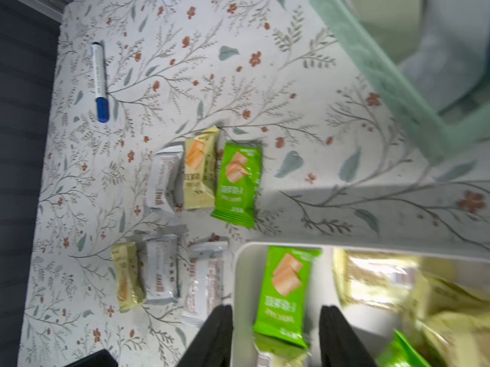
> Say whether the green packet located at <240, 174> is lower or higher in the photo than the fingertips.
The green packet located at <240, 174> is higher in the photo.
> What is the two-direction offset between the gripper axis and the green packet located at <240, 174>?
Aligning the claw with the green packet located at <240, 174> in the gripper frame takes 42 millimeters to the left and 34 millimeters down.
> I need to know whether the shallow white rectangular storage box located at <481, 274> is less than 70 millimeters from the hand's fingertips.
No
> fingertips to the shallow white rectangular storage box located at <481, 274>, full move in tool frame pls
Move the gripper 142 millimeters to the right, 50 millimeters down and 68 millimeters forward.
